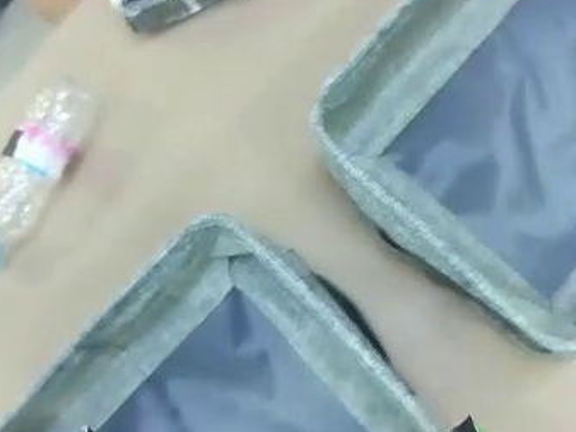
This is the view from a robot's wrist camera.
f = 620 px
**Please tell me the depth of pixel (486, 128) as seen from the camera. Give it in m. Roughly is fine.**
0.43 meters

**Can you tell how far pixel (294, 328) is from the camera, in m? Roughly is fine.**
0.43 meters

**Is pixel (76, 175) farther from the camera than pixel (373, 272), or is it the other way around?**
Pixel (76, 175)

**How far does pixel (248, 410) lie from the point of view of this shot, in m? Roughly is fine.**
0.43 meters

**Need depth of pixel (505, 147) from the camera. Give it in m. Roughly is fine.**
0.42 meters

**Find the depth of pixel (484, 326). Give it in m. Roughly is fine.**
0.41 meters

